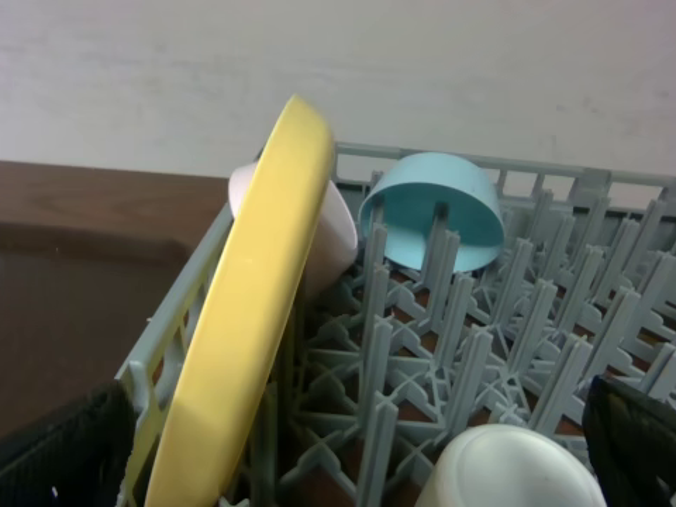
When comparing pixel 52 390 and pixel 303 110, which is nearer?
pixel 303 110

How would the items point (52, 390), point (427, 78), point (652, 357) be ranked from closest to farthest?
point (52, 390)
point (652, 357)
point (427, 78)

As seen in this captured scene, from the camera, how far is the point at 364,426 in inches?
10.82

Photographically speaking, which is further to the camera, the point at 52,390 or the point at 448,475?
the point at 52,390

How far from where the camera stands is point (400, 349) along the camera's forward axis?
1.130ft

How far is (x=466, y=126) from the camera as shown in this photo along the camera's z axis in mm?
575

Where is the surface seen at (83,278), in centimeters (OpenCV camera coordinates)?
(-22.0, 2.1, 40.0)

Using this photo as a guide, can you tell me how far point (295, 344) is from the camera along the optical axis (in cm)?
32.0

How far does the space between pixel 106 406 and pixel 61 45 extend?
587 millimetres

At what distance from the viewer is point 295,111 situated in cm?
15.7

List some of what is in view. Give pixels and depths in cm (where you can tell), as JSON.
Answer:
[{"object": "grey rack", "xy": [606, 310]}, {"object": "pinkish bowl", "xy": [333, 224], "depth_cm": 33.1}, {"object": "pale cup", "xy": [509, 472], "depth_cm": 15.1}, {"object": "yellow plate", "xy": [255, 310], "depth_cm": 12.1}, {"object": "blue bowl", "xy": [426, 211], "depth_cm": 40.5}]

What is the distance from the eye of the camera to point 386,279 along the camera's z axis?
11.10 inches

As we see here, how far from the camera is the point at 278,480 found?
0.24 meters

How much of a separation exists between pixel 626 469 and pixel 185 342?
0.21m

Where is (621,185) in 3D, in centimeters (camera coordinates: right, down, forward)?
(33.1, -7.9, 52.0)

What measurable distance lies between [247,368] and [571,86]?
0.58 metres

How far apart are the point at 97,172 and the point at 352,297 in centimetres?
41.3

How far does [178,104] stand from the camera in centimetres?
56.2
